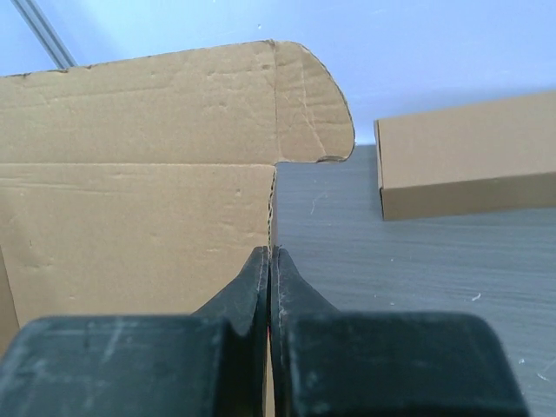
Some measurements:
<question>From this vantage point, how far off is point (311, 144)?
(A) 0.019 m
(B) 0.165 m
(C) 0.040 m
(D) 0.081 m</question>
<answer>(B) 0.165 m</answer>
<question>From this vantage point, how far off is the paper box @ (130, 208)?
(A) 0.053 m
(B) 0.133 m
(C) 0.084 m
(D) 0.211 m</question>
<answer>(D) 0.211 m</answer>
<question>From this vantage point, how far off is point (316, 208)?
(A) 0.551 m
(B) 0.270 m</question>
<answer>(A) 0.551 m</answer>
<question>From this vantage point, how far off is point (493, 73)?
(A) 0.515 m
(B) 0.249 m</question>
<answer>(A) 0.515 m</answer>
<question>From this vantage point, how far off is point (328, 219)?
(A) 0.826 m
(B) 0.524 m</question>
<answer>(B) 0.524 m</answer>
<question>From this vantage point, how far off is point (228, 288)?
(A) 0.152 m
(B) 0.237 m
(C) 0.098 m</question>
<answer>(C) 0.098 m</answer>
